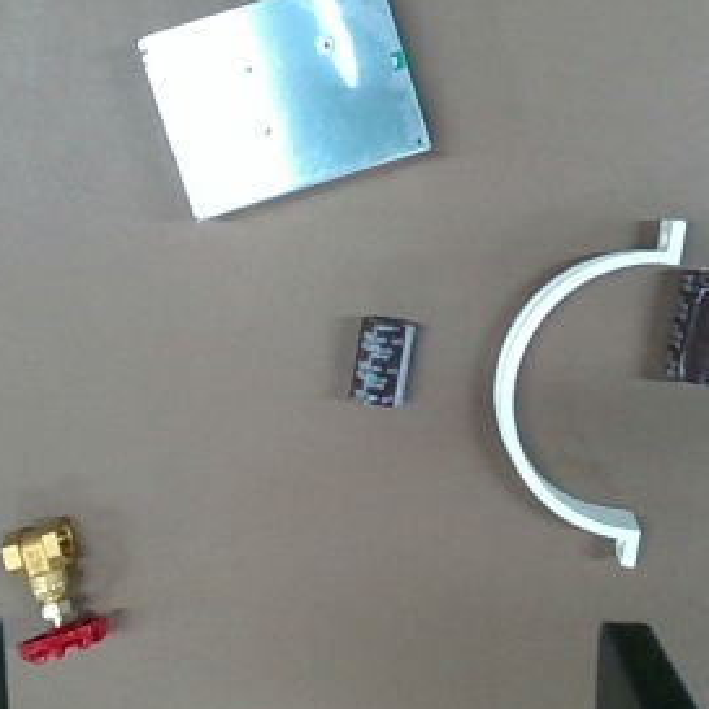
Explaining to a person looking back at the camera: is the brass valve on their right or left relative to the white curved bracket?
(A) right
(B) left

(A)

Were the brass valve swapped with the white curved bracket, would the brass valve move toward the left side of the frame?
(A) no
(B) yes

(A)

